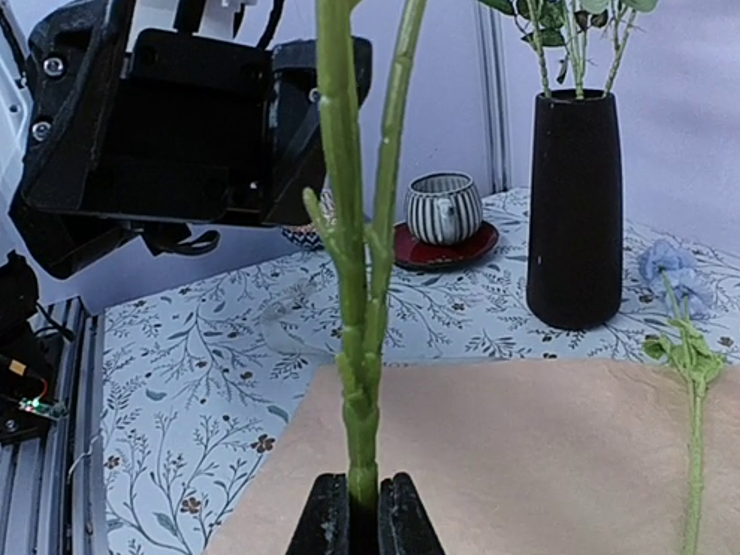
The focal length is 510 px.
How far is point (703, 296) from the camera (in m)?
0.40
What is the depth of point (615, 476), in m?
0.28
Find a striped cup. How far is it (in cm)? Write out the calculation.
Location: (443, 205)
Edge pixels: (407, 210), (482, 210)
Apparent size = 482 − 407 = 75 px
Real size ≈ 9.5 cm
Distance = focal length × real size ÷ apparent size = 510 × 9.5 ÷ 75 = 64.6 cm
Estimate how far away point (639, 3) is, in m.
0.34
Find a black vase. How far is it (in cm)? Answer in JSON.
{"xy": [576, 225], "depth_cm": 40.9}
